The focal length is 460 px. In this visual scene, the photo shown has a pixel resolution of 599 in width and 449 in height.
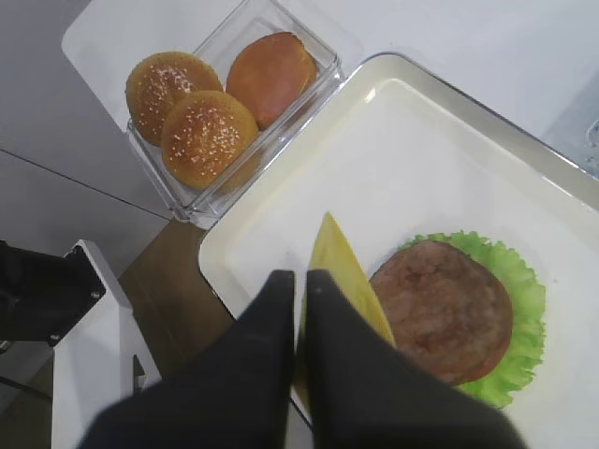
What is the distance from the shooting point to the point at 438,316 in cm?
29.3

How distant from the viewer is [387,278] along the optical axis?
0.312 metres

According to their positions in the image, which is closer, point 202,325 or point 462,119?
point 462,119

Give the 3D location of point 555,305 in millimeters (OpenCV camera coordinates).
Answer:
(168, 63, 305)

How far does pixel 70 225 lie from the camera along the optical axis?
130.2 centimetres

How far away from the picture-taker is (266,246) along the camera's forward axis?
408 millimetres

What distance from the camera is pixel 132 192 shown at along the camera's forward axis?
137.0 centimetres

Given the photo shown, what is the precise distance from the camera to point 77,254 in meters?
0.556

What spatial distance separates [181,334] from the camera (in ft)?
4.581

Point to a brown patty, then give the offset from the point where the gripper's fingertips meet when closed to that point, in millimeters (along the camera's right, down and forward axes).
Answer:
(441, 306), offset (90, 29, 176)

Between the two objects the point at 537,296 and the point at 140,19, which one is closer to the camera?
the point at 537,296

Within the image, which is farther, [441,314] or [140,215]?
[140,215]

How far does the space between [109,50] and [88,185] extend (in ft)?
2.461

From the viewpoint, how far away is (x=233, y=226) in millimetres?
416

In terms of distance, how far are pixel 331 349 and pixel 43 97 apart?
1.160 m

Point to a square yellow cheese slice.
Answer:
(343, 276)

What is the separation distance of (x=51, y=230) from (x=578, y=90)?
1297mm

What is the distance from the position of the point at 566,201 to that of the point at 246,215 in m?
0.254

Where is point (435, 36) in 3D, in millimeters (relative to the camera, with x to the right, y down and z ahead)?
(118, -153, 405)
